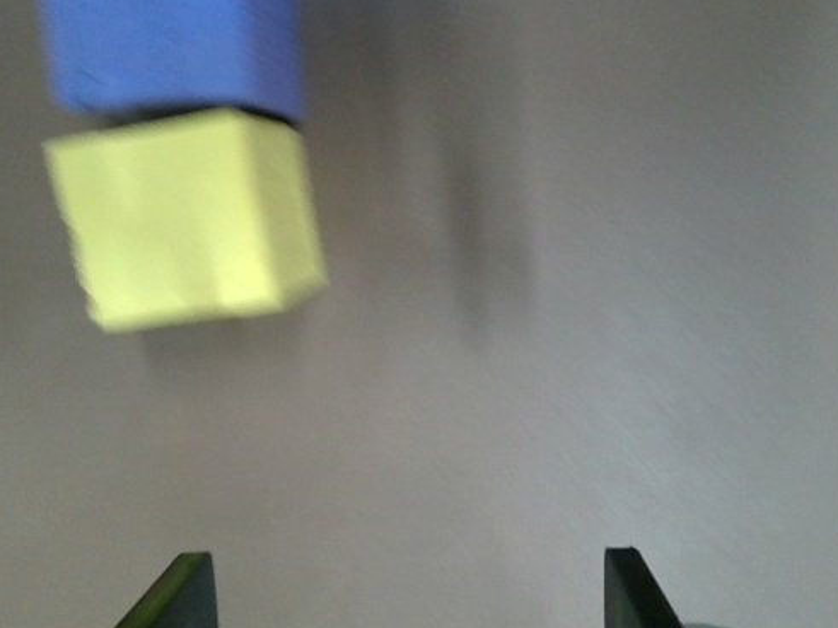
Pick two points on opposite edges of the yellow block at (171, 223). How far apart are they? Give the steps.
Actual size ≈ 8.4 cm
Edge pixels: (70, 241), (311, 199)
Apparent size = √((311 − 70)² + (241 − 199)²) = 245 px
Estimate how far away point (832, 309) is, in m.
0.253
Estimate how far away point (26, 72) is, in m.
0.253
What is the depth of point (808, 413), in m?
0.262
